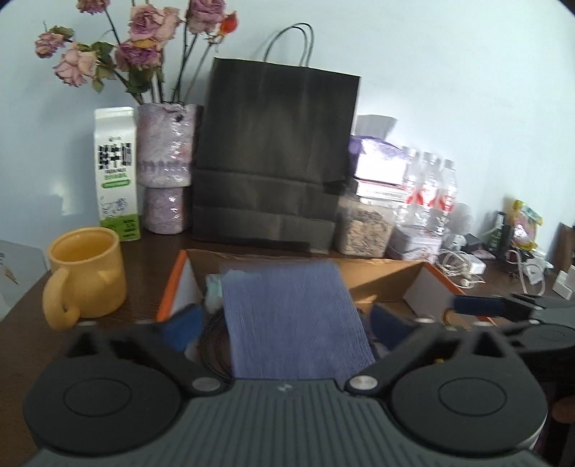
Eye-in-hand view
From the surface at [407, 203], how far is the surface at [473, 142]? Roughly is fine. Around 28 cm.
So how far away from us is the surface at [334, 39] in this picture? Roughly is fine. Around 44 cm.
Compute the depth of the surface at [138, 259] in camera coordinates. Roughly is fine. Around 38 cm.
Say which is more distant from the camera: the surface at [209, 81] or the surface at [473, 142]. The surface at [473, 142].
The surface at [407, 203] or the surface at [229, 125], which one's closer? The surface at [229, 125].
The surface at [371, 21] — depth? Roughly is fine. Around 42 cm.
